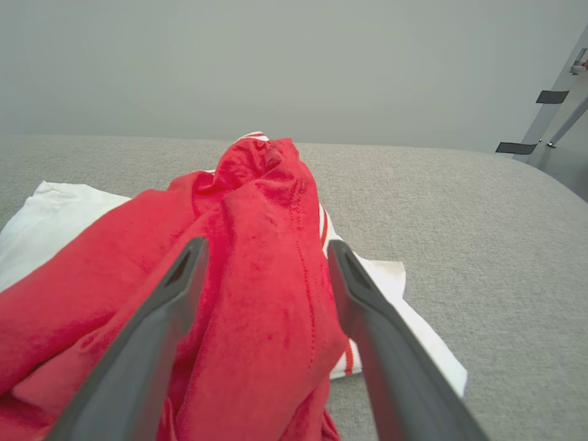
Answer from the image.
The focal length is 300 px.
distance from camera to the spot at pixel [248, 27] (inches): 17.8
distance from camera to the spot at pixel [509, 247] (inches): 9.6
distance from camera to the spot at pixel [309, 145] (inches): 14.6
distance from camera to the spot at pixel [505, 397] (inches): 6.1
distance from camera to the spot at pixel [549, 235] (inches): 10.4
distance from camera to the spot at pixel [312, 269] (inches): 5.6
